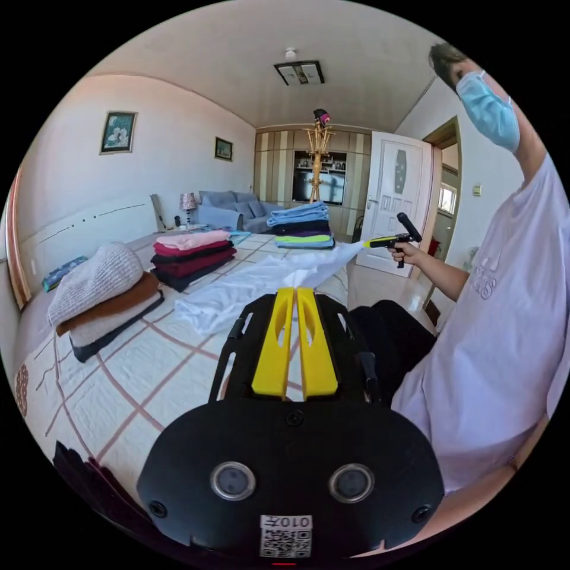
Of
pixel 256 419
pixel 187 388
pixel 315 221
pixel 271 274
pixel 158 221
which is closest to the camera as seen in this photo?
pixel 256 419

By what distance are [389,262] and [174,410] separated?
119.35 inches

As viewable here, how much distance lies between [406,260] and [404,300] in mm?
1728

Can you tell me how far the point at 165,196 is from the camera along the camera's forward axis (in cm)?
185.8

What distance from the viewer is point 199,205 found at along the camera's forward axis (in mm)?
2319

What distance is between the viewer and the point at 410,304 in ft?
5.85

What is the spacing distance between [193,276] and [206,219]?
2.25 meters

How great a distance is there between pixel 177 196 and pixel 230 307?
2.70 m

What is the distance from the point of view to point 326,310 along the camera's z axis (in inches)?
3.98

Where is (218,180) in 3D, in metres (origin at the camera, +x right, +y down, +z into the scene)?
(-1.398, -2.255, 2.796)

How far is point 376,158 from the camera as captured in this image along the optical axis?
1.80m

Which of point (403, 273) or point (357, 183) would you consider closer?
point (403, 273)

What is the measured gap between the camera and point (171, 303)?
0.51 metres

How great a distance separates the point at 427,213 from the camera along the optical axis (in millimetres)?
1832

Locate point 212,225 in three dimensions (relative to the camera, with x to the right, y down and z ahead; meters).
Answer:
(-1.181, -1.029, 2.379)

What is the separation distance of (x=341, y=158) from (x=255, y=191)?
8.180ft

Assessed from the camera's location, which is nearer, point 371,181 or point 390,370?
point 390,370

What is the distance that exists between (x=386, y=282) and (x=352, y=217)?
2335 millimetres

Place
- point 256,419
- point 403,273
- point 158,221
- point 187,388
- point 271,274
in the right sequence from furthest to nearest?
1. point 403,273
2. point 158,221
3. point 271,274
4. point 187,388
5. point 256,419

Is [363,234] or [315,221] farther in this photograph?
[363,234]

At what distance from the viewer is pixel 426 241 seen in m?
2.02

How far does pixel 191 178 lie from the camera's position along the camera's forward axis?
2.19 m

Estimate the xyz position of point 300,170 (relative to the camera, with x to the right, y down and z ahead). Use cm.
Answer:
(35.5, -314.8, 370.7)
